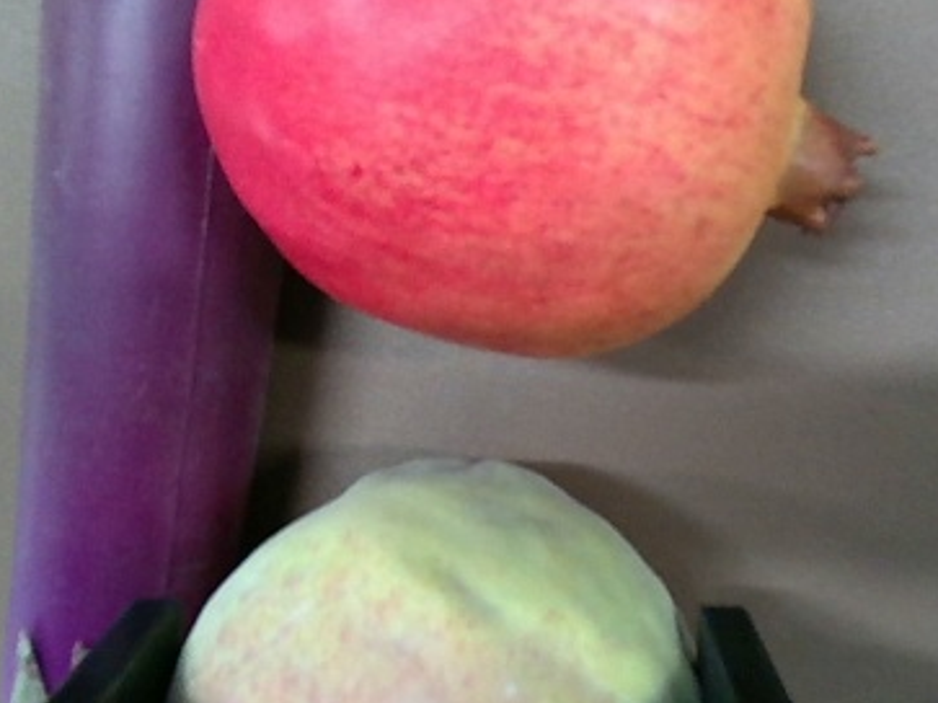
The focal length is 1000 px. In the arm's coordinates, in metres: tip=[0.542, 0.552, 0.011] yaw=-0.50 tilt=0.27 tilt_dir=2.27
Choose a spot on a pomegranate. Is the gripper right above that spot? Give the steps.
Pomegranate: at (502, 11)
Spot straight below the gripper: (447, 636)
Error right in the picture ≈ 0.027 m
Error up in the picture ≈ 0.086 m
Picture right, in the arm's axes = (cos(yaw), sin(yaw)) = (cos(-0.50), sin(-0.50)) = (0.878, -0.479)
Picture up, in the arm's axes = (-sin(yaw), cos(yaw)) = (0.479, 0.878)
Move = error right × picture right + error up × picture up = 0.027 × (0.878, -0.479) + 0.086 × (0.479, 0.878) = (0.065, 0.063) m
Target = tip + move = (0.542, 0.552) + (0.065, 0.063) = (0.607, 0.615) m
Distance to move = √(0.065² + 0.063²) = 0.091 m
Lined up (within 0.02 m)? 0.091 ≥ 0.02, so no
